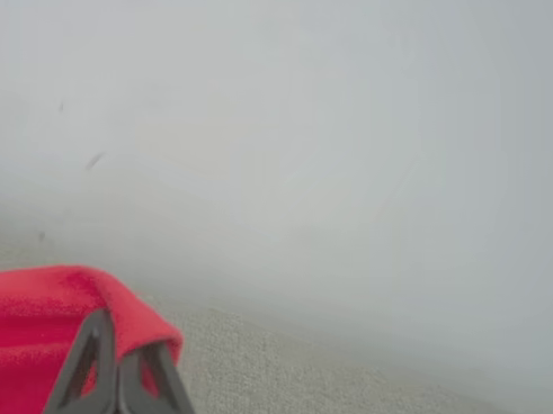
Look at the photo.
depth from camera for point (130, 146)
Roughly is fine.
40 centimeters
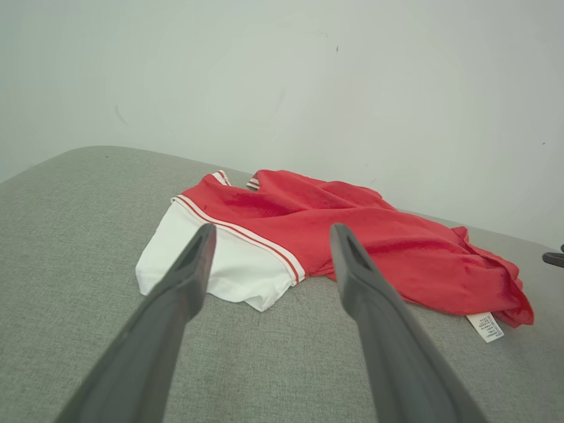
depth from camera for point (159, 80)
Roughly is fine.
53 centimeters
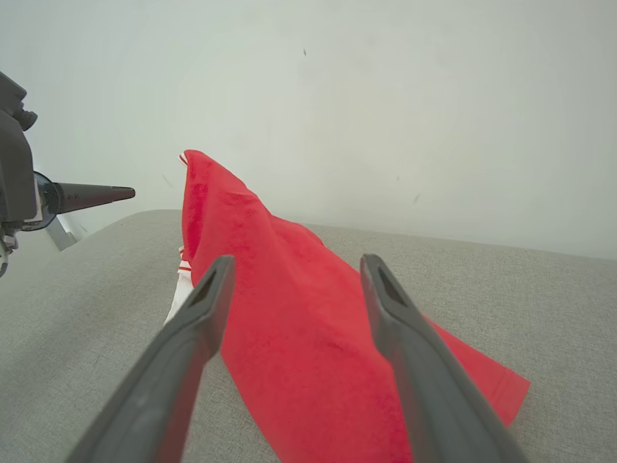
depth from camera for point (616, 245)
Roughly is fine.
45 centimeters
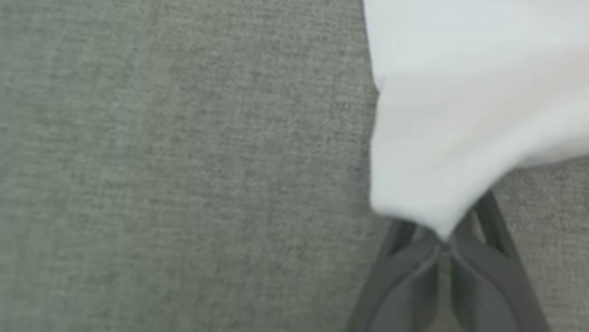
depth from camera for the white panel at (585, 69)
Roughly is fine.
9 centimeters
